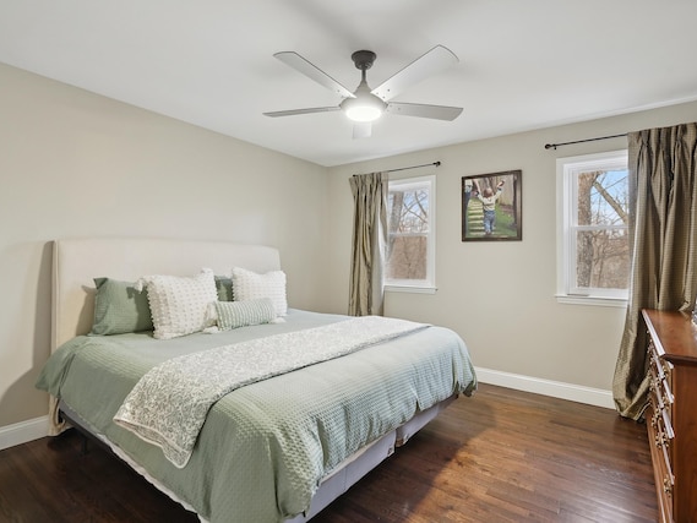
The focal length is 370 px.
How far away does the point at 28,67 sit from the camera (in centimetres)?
255

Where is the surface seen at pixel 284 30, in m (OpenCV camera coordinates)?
(-0.34, -1.26, 2.03)

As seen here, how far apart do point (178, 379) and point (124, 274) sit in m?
1.57

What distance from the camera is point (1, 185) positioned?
2.49m

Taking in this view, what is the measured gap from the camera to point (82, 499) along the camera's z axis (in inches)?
78.2

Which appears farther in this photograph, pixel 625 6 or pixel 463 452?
pixel 463 452

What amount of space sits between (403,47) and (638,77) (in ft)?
5.40

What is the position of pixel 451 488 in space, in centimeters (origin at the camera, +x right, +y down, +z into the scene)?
(56, 124, 202)

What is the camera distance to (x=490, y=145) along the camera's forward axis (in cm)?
368

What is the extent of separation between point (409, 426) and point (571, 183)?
2.60 metres

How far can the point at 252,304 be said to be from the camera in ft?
9.99

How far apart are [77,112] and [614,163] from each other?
14.0 feet

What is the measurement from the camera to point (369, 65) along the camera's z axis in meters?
2.26

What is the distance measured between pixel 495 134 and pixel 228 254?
2847 mm

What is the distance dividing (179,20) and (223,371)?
182cm

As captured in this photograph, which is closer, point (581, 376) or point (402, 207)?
point (581, 376)

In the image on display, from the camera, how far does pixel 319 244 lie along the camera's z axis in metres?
4.88

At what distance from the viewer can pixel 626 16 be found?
1828 millimetres

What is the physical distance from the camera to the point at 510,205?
3544mm

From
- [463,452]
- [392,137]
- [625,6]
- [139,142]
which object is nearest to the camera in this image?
[625,6]

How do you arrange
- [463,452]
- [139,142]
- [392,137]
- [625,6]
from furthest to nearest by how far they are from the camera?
1. [392,137]
2. [139,142]
3. [463,452]
4. [625,6]

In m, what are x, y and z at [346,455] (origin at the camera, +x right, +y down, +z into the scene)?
(-0.01, 0.84, 1.63)

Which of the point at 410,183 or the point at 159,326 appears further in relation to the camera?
the point at 410,183
